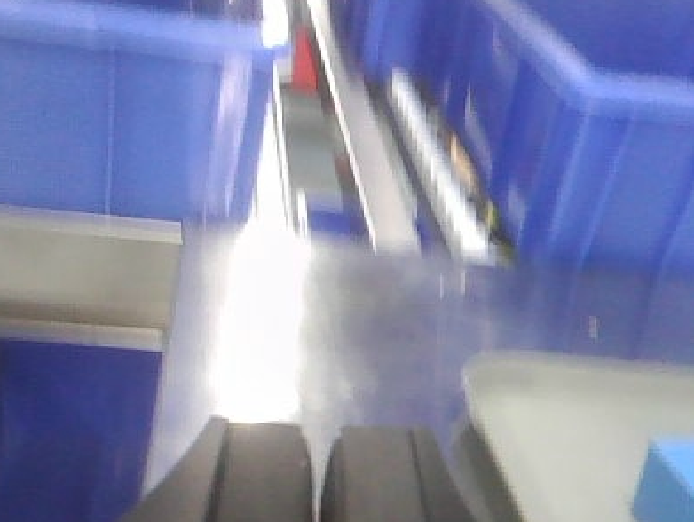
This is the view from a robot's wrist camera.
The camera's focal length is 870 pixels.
The spot at (x=80, y=336) is how far from the camera? Tell me briefly. The camera is 651 mm from the spot at (x=80, y=336).
distance camera the spot at (x=375, y=75)
Tell me briefly. That's 1036 mm.
Where along the depth axis is the spot at (x=659, y=457), counting from the camera? Tell me briefly. I'd estimate 353 mm.
Give me the range from the camera to the spot at (x=476, y=263). Tell me briefly. About 624 mm.
Depth estimate for the spot at (x=38, y=490), please. Tell me briefly. Looks like 1061 mm.
Camera distance of the spot at (x=567, y=192)? Tell me briefly. About 639 mm from the camera.
